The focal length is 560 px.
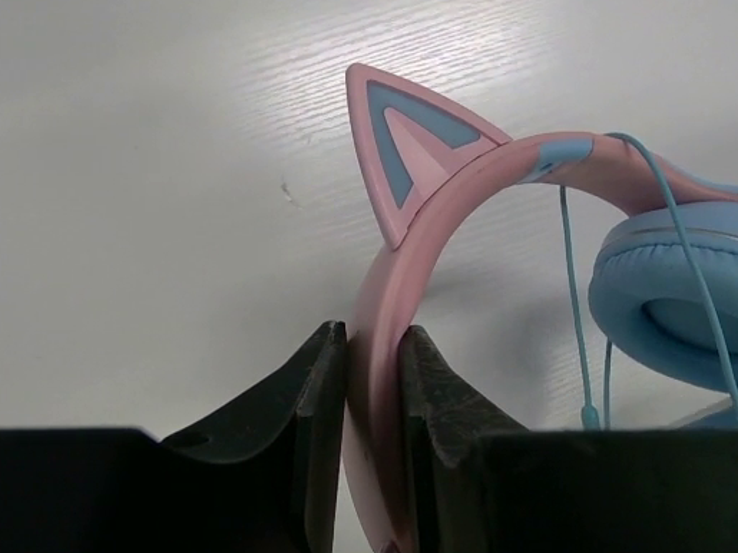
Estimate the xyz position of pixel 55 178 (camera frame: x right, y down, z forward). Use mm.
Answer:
(-145, -45, 264)

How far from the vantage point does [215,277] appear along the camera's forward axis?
274 mm

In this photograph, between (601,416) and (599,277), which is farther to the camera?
(601,416)

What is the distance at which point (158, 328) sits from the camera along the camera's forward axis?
0.270 metres

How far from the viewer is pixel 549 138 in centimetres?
16.8

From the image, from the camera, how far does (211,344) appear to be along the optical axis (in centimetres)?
27.3

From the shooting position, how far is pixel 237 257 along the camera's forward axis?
0.275 meters

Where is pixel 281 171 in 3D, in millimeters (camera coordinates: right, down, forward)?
(-43, -52, 278)

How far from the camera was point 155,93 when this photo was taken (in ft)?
0.886

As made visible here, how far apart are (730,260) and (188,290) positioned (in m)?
0.224

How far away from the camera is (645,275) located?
182mm

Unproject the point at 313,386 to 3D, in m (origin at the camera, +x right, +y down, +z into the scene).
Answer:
(-0.010, 0.019, 0.100)

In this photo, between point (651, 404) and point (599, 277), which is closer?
point (599, 277)

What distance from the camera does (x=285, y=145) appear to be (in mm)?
278

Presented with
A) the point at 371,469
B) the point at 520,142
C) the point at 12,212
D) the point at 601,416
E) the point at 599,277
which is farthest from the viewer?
the point at 601,416

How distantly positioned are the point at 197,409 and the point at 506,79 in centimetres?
23.0

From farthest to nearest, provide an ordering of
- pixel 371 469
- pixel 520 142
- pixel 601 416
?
1. pixel 601 416
2. pixel 520 142
3. pixel 371 469

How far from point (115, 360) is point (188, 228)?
2.77 inches

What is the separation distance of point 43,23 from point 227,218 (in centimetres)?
12.2

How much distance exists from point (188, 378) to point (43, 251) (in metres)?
0.088

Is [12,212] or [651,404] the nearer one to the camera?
[12,212]

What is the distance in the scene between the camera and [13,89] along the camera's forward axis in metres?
0.262
